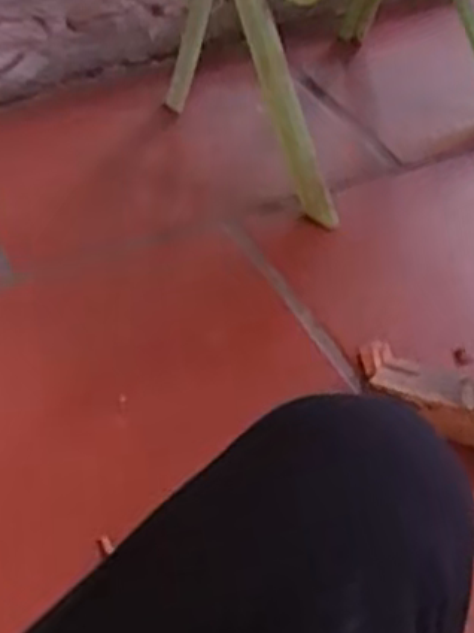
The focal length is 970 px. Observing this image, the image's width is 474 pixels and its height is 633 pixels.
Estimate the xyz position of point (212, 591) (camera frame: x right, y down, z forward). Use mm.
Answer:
(-10, 109, 385)

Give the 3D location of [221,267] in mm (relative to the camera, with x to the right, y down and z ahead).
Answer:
(-17, -53, 1067)

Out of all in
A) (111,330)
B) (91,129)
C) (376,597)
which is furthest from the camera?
(91,129)

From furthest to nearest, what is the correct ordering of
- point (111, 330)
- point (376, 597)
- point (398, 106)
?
point (398, 106), point (111, 330), point (376, 597)

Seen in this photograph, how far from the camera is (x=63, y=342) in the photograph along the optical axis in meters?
1.013

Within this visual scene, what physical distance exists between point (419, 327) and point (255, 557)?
2.271 ft

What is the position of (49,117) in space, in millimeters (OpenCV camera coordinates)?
(-239, -255, 1268)

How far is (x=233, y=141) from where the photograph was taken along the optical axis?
50.29 inches

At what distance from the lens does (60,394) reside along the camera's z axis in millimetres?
989

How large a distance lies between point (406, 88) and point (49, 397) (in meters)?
0.716

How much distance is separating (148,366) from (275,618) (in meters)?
0.642

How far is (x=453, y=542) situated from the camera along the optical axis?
0.364 m

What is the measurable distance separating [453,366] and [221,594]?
2.172 feet

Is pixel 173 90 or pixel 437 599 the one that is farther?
pixel 173 90

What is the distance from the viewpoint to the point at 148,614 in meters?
0.393

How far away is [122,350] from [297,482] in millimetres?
635

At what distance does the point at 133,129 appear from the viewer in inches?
50.39

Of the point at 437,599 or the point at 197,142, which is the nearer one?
the point at 437,599

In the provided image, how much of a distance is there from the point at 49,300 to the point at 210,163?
32.5 centimetres

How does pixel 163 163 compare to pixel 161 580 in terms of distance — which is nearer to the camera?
pixel 161 580

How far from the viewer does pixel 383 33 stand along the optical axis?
1.454m

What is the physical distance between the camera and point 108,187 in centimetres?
127.6

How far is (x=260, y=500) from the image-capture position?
39.6 cm
